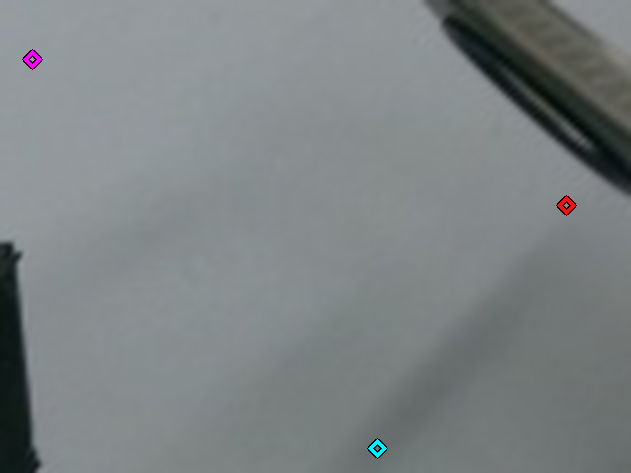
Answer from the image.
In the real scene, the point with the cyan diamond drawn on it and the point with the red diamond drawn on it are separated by 0.117 m, point to point.
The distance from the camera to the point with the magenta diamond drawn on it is 0.359 m.
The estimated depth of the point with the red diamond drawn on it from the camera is 0.330 m.
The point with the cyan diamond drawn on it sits 0.266 m from the camera.
